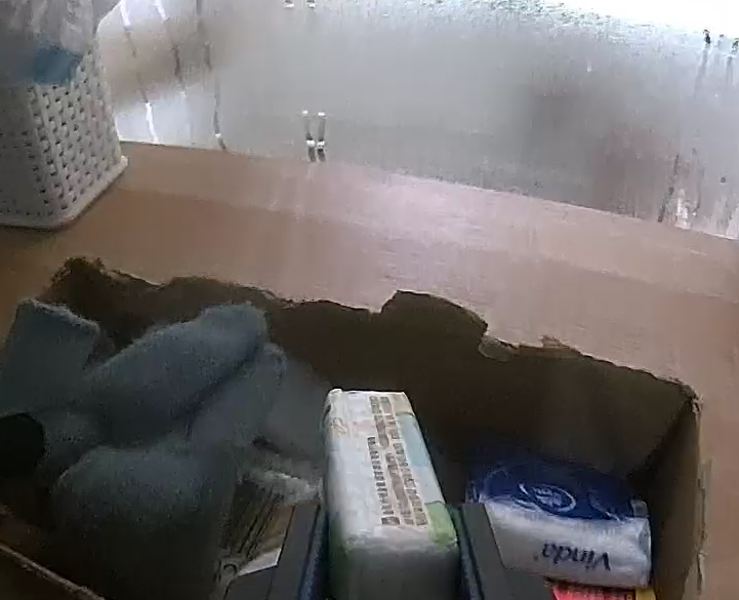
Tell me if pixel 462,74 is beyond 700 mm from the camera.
No

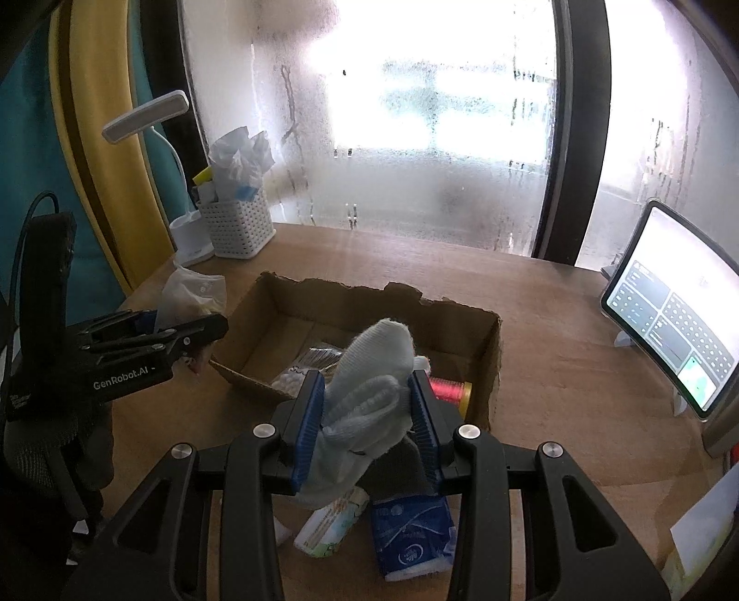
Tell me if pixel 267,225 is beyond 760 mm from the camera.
No

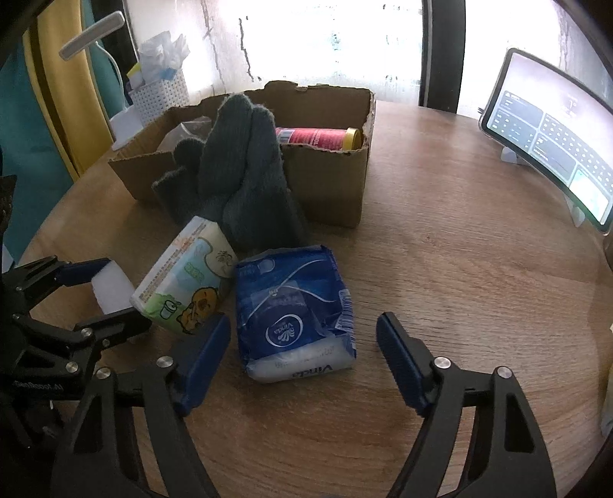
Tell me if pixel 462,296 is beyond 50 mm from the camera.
Yes

